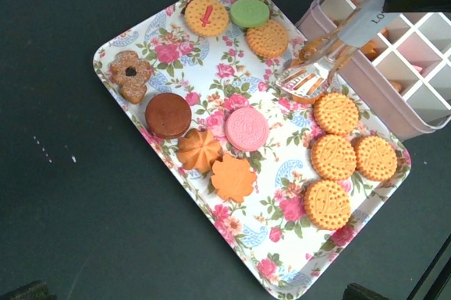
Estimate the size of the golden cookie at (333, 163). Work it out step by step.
Physical size: about 4.7 cm
Endpoints: (333, 135), (333, 180)
Size in the image = 180 - 135 = 45 px
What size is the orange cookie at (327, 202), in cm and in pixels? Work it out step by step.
Physical size: about 4.6 cm
Endpoints: (327, 180), (327, 229)
Size in the image = 229 - 180 = 49 px
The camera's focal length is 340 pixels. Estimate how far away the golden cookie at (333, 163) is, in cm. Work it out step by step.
Depth = focal length * physical size / size in the image = 340 * 4.7 / 45 = 35.5 cm
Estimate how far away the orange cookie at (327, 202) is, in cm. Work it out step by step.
Depth = focal length * physical size / size in the image = 340 * 4.6 / 49 = 31.9 cm
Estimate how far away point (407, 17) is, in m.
0.396
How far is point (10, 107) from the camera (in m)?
0.316
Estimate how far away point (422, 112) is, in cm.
36.0
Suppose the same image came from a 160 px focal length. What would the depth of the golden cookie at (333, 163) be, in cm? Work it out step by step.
Depth = focal length * physical size / size in the image = 160 * 4.7 / 45 = 16.7 cm
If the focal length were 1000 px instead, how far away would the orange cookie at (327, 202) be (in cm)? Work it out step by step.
Depth = focal length * physical size / size in the image = 1000 * 4.6 / 49 = 93.9 cm
